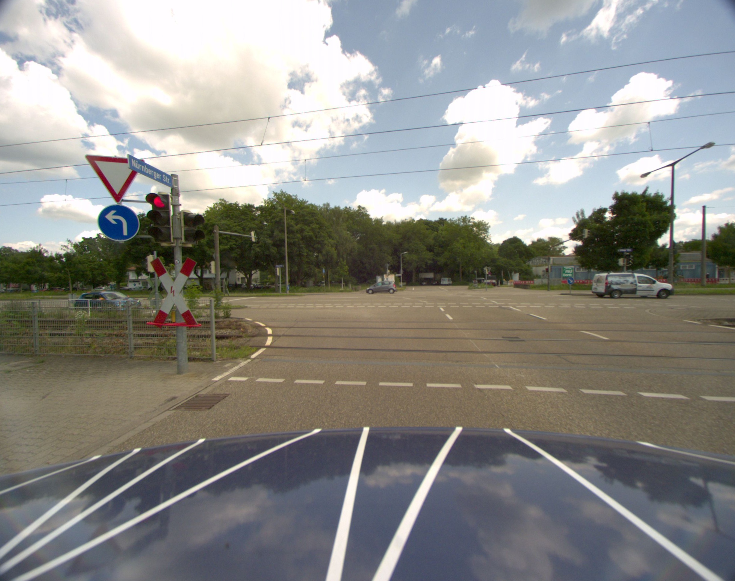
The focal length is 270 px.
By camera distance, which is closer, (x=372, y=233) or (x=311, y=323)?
(x=311, y=323)

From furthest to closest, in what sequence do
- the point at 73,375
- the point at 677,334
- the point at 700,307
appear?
1. the point at 700,307
2. the point at 677,334
3. the point at 73,375

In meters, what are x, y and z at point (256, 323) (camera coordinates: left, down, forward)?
(4.85, 1.43, 11.91)

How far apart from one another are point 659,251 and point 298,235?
174ft

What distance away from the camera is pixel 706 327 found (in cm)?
844

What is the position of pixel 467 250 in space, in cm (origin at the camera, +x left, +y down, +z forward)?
(-2287, -920, 6283)

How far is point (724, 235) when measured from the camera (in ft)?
108

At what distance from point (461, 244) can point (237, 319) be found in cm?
5815

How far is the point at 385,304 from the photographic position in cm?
1774

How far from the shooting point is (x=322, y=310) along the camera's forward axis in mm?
16351

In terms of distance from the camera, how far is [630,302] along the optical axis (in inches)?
623

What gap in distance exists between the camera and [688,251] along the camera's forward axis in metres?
55.0

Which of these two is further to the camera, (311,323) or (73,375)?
(311,323)

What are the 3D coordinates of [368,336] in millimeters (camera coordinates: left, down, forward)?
(-19, 1383, 8161)

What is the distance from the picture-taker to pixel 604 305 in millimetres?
14278

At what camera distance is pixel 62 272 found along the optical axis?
49.1 metres

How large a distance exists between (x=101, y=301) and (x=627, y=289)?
1348 inches

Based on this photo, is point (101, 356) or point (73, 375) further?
point (101, 356)

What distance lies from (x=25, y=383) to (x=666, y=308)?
21.8 metres

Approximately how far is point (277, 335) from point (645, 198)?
45406 mm

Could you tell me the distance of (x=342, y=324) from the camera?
11288mm

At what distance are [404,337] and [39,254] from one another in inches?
3506

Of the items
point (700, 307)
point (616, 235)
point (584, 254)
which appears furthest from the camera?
point (584, 254)
